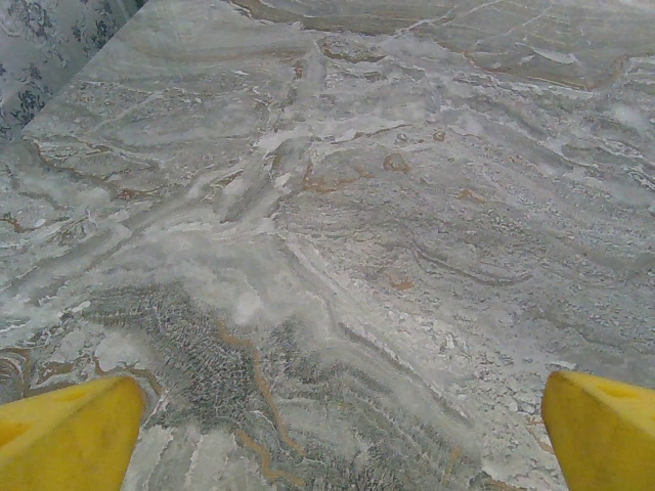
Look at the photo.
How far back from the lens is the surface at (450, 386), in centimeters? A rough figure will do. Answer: ~15cm.
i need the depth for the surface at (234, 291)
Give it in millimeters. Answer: ~174mm.
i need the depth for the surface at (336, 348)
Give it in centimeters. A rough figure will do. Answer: ~16cm.
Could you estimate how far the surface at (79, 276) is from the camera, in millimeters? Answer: ~183mm.
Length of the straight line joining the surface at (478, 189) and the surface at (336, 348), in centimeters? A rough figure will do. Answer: ~11cm.
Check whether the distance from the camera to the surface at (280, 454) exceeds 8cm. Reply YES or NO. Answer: YES.
